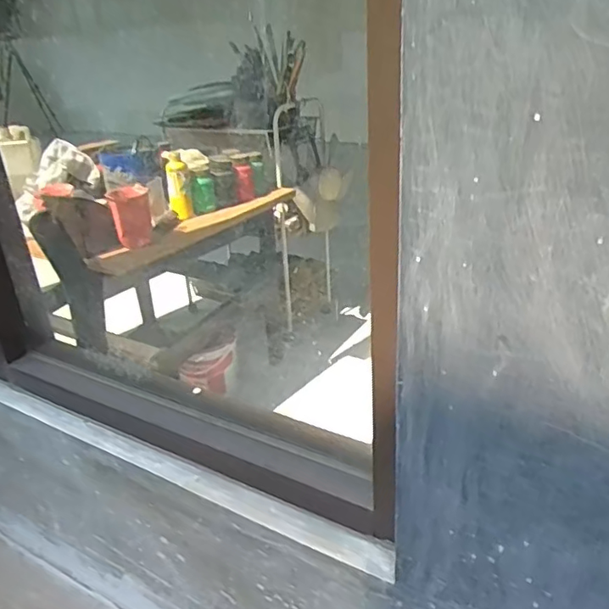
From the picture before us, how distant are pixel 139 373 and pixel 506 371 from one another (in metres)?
0.58

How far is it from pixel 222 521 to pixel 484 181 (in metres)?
0.55

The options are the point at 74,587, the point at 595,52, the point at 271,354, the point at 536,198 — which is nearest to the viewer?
the point at 595,52

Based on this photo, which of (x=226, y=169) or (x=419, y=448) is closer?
(x=419, y=448)

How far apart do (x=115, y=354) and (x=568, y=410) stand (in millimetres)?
671

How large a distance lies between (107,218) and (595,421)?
1003 millimetres

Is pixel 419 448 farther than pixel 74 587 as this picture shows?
No

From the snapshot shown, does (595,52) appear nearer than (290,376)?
Yes

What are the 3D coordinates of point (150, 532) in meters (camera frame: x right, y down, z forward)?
(-0.238, 0.352, 0.873)

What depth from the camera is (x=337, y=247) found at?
2123mm

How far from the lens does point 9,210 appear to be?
919 mm

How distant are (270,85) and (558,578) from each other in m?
1.56

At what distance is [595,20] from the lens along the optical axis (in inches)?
12.12

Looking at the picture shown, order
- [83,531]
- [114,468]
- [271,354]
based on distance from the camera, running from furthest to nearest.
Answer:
[271,354] > [83,531] > [114,468]

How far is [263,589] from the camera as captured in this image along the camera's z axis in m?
0.75

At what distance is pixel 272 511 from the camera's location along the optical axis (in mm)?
701

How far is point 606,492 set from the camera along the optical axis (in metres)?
0.42

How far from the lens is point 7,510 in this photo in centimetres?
120.6

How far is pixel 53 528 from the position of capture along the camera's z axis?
1076 millimetres

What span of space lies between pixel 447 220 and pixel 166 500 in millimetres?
598

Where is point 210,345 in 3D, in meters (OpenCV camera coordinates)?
(-0.263, 0.116, 1.587)

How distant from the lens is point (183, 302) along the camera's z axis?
2211 mm

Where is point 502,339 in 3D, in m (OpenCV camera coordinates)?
(0.146, 0.026, 0.417)
